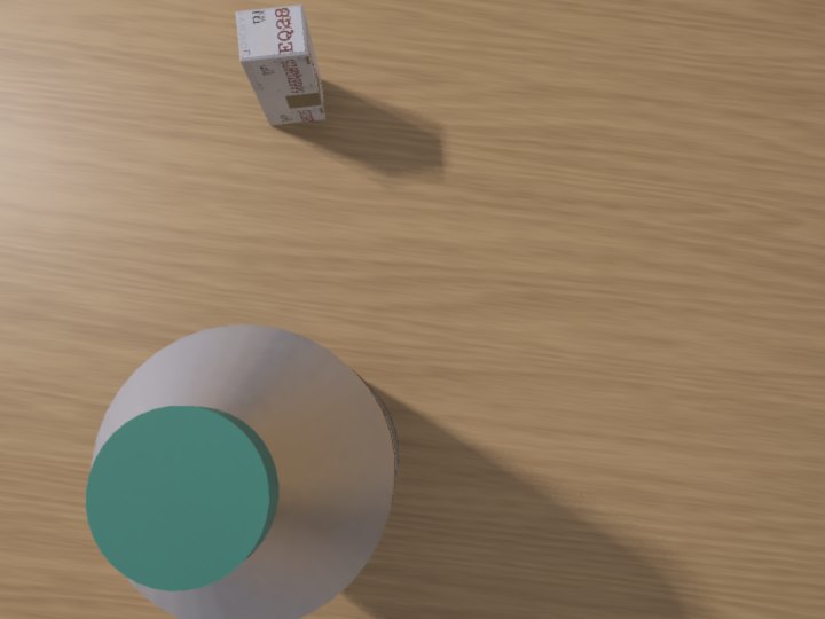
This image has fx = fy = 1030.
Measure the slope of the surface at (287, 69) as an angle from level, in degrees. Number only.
90
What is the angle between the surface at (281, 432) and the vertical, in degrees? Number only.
26
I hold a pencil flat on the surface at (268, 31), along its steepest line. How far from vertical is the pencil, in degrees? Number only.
90
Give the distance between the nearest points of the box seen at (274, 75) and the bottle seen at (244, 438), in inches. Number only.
3.7
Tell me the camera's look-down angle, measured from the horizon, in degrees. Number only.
84
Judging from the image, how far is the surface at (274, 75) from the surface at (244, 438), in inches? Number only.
8.1
